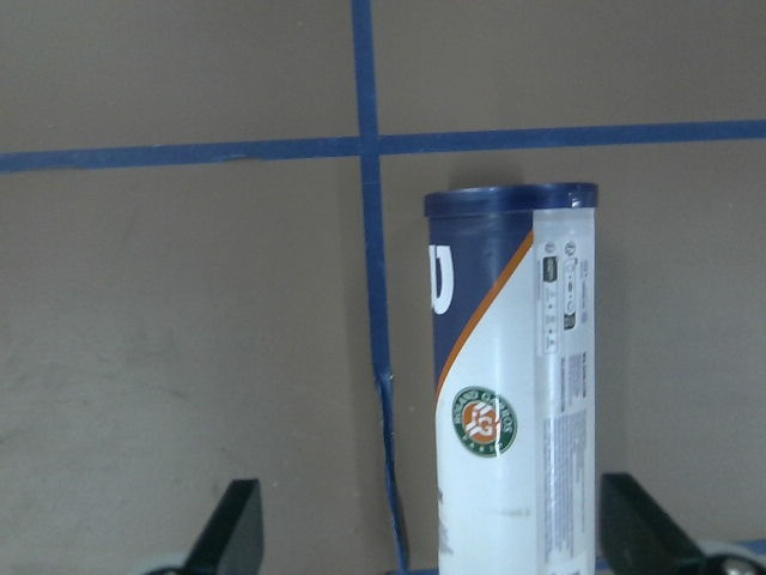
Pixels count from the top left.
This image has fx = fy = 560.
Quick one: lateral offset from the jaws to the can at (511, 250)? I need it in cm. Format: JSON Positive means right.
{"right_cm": 3.8}
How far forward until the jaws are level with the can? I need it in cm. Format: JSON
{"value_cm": 7.1}
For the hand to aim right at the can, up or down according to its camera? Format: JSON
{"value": "up"}
